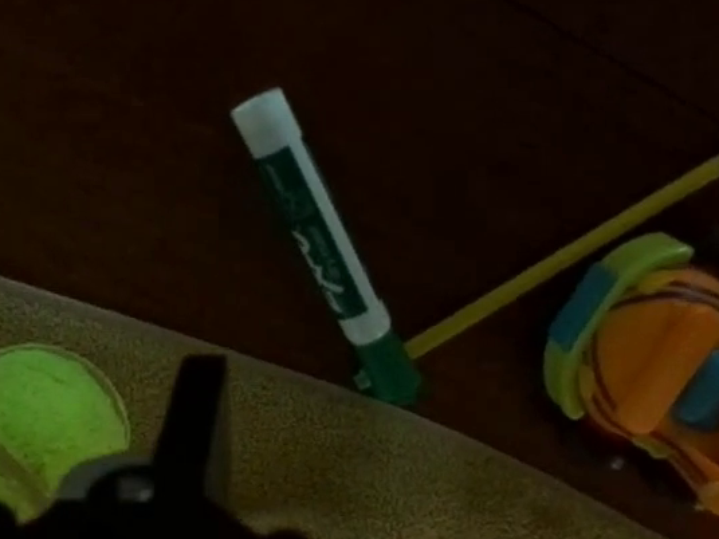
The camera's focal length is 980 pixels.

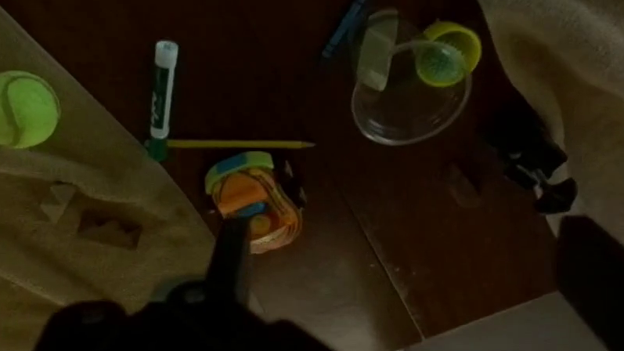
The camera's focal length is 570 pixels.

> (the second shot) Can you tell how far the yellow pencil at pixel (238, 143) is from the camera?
I'd estimate 57.7 centimetres.
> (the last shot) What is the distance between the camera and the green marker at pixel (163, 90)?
50.1 centimetres or so.
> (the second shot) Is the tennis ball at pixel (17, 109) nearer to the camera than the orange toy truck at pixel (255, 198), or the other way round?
Going with the tennis ball.
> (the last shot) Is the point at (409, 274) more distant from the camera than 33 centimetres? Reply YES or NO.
YES.
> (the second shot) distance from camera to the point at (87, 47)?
It's roughly 48.0 centimetres from the lens.
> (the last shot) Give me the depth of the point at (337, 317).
The depth is 82.1 centimetres.
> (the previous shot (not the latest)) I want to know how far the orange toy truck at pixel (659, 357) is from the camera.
About 33.1 centimetres from the camera.
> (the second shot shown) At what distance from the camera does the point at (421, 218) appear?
The camera is 71.0 centimetres from the point at (421, 218).
